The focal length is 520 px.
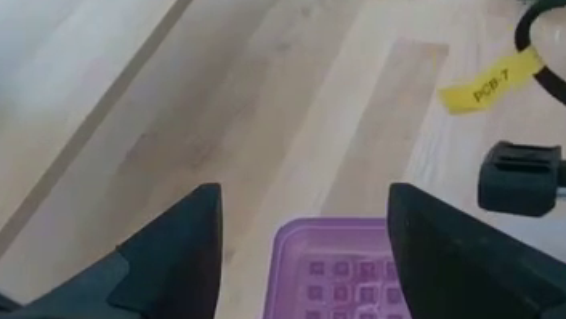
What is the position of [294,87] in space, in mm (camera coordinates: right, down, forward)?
(9, -65, 463)

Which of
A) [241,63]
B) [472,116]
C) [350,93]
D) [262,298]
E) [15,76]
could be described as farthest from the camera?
[241,63]

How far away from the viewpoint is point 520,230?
349 mm

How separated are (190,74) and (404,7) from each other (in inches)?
8.55

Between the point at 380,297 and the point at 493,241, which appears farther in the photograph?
the point at 380,297

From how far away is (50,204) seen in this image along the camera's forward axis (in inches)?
17.39

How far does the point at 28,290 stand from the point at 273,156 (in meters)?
0.217

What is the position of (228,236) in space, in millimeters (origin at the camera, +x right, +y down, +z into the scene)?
(-41, 57, 390)

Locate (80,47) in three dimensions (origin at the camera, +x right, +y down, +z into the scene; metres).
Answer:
(-0.130, -0.072, 0.324)

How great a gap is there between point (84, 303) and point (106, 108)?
0.256 meters

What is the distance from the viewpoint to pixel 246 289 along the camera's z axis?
365mm

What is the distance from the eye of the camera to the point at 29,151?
279 millimetres

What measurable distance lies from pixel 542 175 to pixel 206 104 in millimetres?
304

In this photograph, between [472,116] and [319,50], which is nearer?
[472,116]

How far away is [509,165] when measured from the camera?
0.819 feet

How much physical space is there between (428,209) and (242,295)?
0.287 m

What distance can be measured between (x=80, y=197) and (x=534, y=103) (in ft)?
1.232

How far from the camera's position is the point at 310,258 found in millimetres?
353

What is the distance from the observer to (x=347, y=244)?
0.356 m

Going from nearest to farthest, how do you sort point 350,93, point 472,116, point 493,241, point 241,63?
point 493,241 < point 472,116 < point 350,93 < point 241,63

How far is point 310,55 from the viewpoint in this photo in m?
0.482

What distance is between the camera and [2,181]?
0.882 feet
